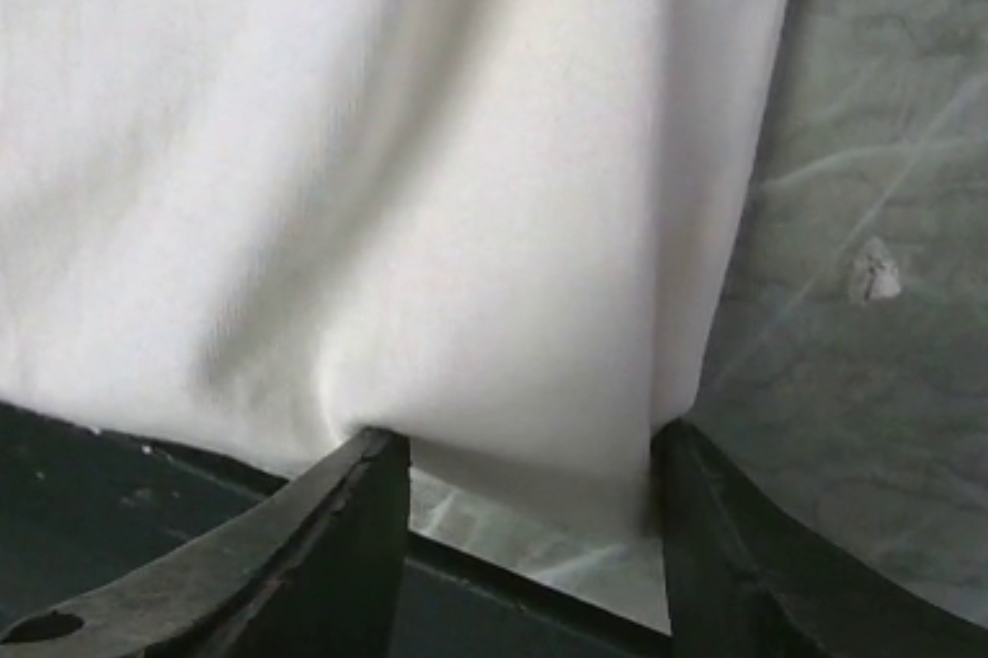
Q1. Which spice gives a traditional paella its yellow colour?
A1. Saffron

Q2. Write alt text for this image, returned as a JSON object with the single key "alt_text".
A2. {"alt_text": "Two dark gripper fingers at the edge of a draped white cloth on a streaked grey-green surface"}

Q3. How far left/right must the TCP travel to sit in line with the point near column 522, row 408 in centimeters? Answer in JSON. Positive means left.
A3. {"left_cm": 0.1}

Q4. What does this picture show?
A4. A close-up from a gripper's camera shows its two dark fingers at the lower edge of a piece of white cloth, over a grey-green surface with pale streaks.

